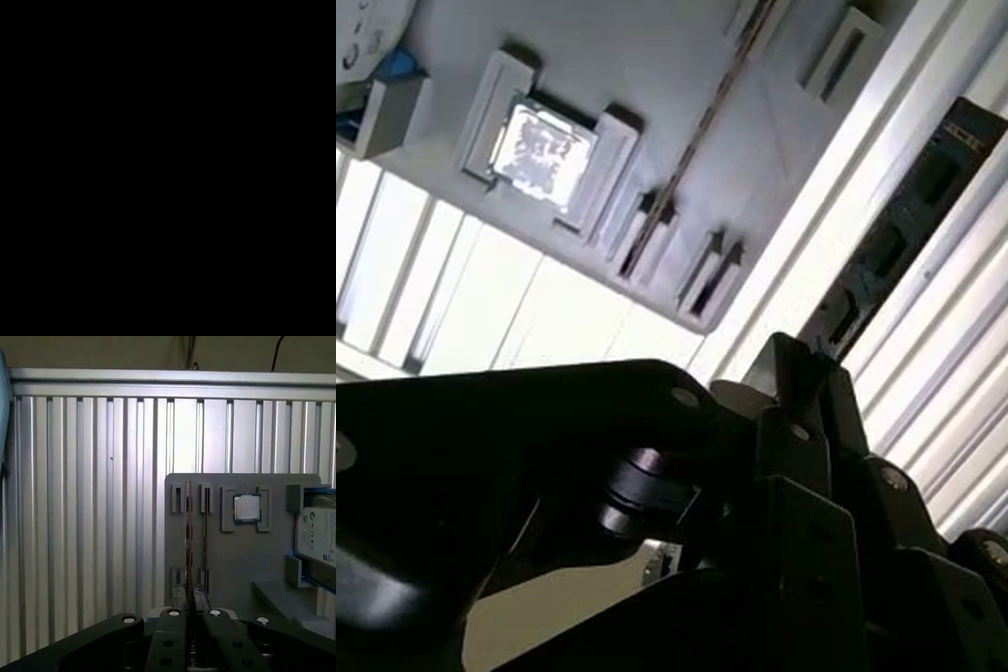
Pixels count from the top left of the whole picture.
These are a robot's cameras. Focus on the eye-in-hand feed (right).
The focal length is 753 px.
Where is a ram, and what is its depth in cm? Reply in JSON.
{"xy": [906, 227], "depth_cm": 14.0}
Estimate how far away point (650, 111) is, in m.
0.318
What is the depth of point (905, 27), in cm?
30.8
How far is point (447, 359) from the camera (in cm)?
38.4
